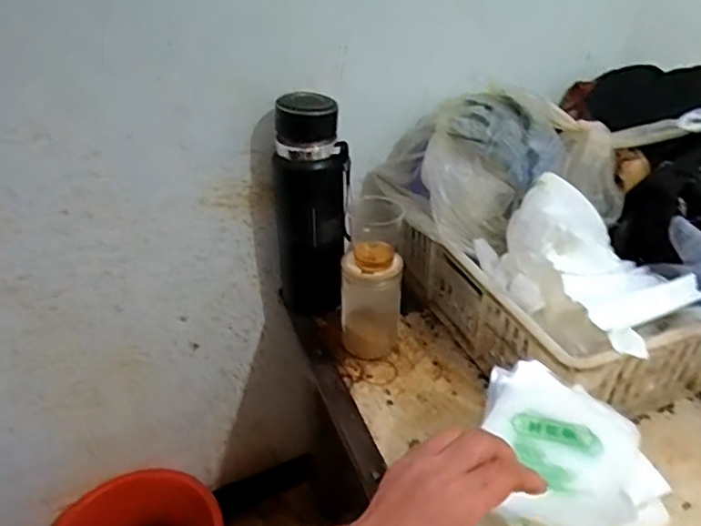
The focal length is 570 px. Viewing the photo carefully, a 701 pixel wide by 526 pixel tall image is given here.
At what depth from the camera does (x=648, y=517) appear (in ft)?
1.447

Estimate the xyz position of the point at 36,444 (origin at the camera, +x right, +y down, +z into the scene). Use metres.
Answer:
(-0.445, 0.258, 0.813)

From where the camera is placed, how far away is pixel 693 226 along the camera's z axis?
57.8 centimetres

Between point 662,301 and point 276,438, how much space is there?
0.669m

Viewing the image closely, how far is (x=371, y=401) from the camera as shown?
647mm

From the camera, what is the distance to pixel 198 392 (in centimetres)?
88.4

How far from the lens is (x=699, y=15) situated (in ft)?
3.564

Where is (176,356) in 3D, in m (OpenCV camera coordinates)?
(-0.249, 0.133, 0.819)

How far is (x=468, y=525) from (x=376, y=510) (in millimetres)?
59

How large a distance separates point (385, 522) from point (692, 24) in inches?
44.71

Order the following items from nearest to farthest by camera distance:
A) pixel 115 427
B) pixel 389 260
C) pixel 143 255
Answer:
pixel 389 260, pixel 143 255, pixel 115 427

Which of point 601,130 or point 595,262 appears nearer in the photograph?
point 595,262

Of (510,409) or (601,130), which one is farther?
(601,130)

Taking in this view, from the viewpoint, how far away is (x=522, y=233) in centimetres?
63.5

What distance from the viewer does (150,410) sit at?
0.866 m

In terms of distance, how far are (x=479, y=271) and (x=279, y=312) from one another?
1.101 feet

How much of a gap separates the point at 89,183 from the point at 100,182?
12 mm

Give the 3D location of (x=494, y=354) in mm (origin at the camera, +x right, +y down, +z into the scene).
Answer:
(165, 105, 657)

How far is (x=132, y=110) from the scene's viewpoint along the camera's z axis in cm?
55.8

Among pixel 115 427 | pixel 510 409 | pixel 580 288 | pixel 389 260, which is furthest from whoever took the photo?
pixel 115 427

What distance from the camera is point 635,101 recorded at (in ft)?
2.564

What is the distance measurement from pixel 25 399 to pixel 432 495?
63.0cm

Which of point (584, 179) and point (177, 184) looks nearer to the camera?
point (584, 179)
